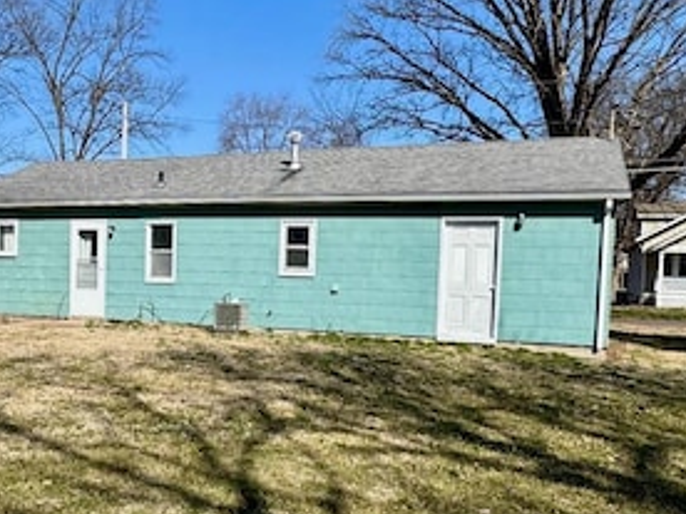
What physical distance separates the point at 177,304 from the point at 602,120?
18.6m

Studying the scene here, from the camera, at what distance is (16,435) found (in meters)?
5.29

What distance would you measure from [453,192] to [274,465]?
8.61m

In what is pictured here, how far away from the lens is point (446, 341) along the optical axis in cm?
1302

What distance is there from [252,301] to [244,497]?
984 cm

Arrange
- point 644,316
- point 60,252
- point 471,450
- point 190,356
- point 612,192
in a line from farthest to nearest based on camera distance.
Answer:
point 644,316 → point 60,252 → point 612,192 → point 190,356 → point 471,450

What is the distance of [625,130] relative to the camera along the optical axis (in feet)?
93.2

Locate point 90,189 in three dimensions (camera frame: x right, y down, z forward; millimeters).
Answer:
(-5300, -1394, 15752)

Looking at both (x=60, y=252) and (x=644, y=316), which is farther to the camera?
(x=644, y=316)

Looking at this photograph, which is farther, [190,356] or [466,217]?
[466,217]

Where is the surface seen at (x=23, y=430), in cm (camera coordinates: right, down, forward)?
(-239, 130, 544)

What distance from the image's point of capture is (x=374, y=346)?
11.9 m

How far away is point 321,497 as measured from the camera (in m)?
4.51

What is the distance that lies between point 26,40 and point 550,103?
930 inches

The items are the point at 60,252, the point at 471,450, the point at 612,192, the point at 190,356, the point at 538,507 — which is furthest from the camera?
the point at 60,252

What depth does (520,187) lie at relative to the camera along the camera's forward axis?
12.8 m

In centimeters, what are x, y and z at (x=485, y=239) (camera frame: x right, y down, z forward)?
(221, -24, 1310)

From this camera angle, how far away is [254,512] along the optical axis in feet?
13.7

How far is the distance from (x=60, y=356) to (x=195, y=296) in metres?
5.28

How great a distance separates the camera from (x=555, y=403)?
25.3ft

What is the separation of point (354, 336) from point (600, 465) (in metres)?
7.83

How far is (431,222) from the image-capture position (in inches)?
526

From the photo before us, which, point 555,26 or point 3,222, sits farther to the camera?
point 555,26
